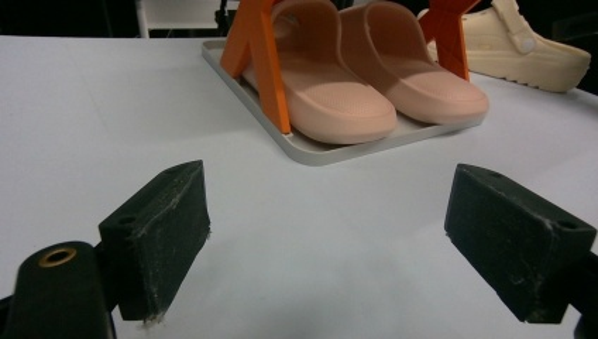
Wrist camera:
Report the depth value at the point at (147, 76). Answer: I'd estimate 305 millimetres.
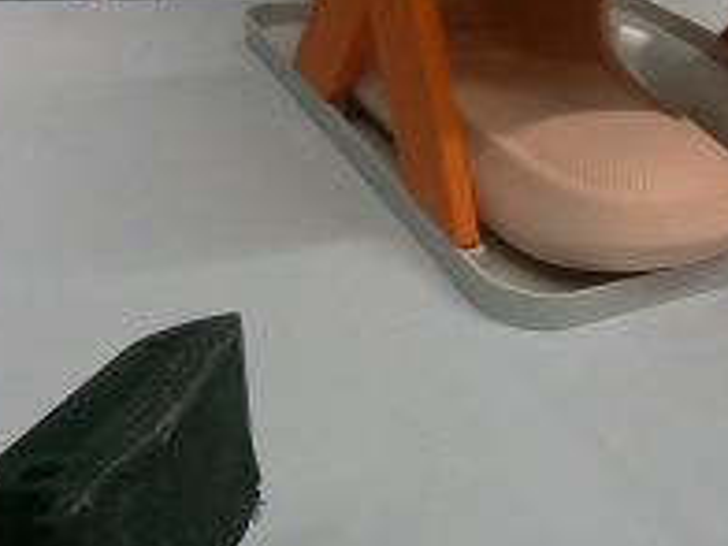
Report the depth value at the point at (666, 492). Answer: I'd estimate 175 millimetres.
